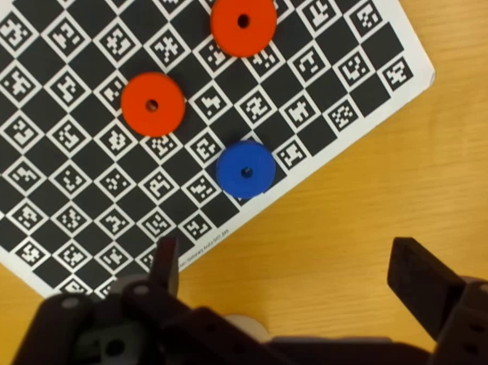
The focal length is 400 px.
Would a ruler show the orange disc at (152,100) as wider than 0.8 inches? yes
